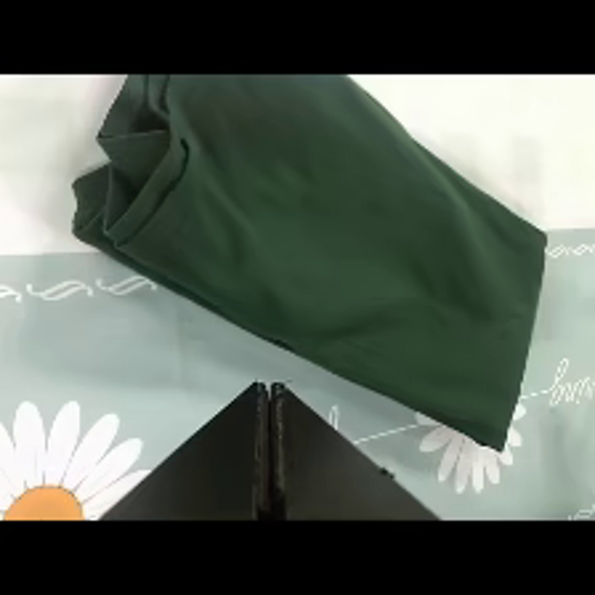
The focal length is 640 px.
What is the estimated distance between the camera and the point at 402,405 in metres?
0.439

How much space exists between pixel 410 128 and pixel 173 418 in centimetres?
26.6

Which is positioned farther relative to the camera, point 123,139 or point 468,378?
point 468,378

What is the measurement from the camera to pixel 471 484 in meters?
0.472

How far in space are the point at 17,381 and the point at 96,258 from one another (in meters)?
0.072

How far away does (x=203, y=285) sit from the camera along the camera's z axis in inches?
13.97

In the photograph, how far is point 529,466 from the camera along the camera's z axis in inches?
20.10

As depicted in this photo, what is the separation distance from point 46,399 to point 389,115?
0.954ft

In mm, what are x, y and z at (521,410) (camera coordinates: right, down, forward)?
(195, 82, 509)

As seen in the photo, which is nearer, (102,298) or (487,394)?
(102,298)

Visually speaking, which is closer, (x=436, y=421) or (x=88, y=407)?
(x=88, y=407)

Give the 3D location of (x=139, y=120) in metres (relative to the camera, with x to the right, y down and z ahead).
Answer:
(-0.073, -0.100, 0.340)

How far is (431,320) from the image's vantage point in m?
0.434

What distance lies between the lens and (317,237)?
0.395 meters

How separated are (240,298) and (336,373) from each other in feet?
0.276

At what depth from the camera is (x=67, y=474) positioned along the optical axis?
31.4 cm

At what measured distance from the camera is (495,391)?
0.453m

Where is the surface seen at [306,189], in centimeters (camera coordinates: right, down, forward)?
(1.8, -7.3, 39.3)

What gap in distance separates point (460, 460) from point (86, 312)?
0.294 metres

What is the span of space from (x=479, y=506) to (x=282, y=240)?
0.844ft

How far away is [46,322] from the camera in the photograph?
313 mm
